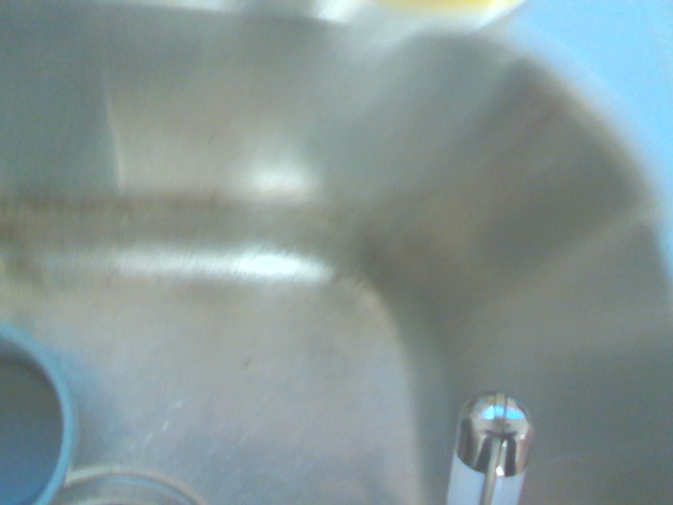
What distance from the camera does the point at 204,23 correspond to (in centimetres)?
19.9

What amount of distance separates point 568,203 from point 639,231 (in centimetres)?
2.8

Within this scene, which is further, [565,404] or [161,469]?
[161,469]

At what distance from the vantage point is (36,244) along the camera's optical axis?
1.051 ft

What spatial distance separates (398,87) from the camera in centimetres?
22.4

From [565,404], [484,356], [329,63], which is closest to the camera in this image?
[329,63]

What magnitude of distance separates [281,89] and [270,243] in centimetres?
12.3

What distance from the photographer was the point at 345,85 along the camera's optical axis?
22.6 cm

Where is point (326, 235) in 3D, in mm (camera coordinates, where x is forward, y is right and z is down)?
(337, -6, -6)

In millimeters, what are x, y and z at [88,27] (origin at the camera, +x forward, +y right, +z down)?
(200, -77, -68)

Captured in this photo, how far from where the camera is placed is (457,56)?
0.675 ft

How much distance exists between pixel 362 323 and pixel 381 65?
6.61 inches

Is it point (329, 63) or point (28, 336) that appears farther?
point (28, 336)

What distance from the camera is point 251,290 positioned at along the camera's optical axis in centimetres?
34.1

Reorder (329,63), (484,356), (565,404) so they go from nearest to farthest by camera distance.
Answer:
(329,63)
(565,404)
(484,356)

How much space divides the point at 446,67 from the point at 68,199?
197 millimetres

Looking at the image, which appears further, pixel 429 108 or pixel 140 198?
pixel 140 198

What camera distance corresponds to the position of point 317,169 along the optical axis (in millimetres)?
284

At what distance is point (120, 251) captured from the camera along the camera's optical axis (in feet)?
1.074

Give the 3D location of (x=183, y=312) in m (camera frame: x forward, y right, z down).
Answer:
(0.332, -0.080, 0.034)

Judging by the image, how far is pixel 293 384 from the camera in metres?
0.333

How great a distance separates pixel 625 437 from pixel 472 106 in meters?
0.125

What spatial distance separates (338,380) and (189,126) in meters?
0.157
